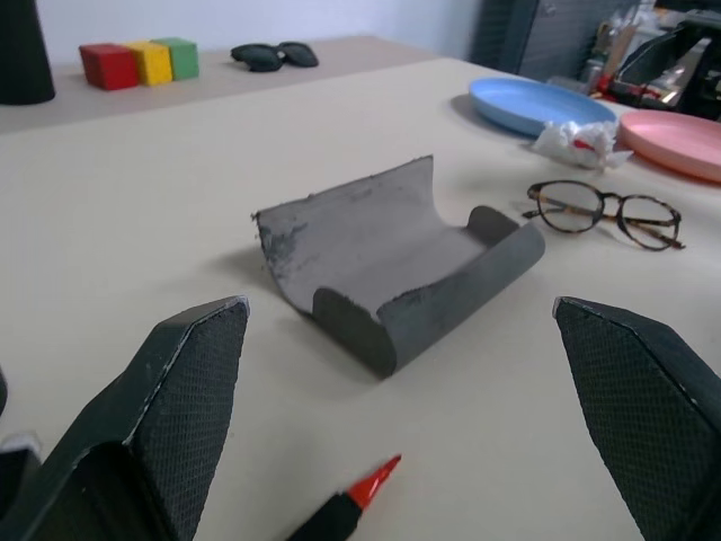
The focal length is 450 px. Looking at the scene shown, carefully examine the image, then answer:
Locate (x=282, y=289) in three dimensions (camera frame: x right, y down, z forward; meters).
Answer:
(-0.045, 0.009, 0.249)

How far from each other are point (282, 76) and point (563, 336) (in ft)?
2.107

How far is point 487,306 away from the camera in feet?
0.877

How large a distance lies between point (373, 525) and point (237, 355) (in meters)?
0.101

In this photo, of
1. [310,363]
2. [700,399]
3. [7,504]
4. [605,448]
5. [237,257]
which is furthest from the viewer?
[237,257]

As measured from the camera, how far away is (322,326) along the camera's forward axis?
233 millimetres

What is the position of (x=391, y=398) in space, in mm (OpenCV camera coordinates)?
(13, 58, 203)

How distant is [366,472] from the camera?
0.173m

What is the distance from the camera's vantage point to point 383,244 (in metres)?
0.306

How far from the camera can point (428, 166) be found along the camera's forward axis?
332 millimetres

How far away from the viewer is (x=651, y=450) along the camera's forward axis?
0.224 ft

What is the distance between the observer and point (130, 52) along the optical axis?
19.90 inches

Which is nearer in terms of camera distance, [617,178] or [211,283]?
[211,283]

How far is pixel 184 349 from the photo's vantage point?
70mm

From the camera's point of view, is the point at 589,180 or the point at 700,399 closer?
the point at 700,399

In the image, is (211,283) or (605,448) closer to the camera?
(605,448)

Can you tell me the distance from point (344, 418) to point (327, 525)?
0.149ft

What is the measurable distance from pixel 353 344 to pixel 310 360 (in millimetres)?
22

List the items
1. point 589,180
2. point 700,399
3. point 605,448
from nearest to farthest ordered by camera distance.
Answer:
1. point 700,399
2. point 605,448
3. point 589,180

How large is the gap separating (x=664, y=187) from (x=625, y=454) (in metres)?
0.482

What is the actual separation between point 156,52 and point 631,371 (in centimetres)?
60.8

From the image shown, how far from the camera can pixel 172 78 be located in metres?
0.560

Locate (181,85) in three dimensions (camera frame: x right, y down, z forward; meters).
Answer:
(-0.229, -0.238, 0.557)
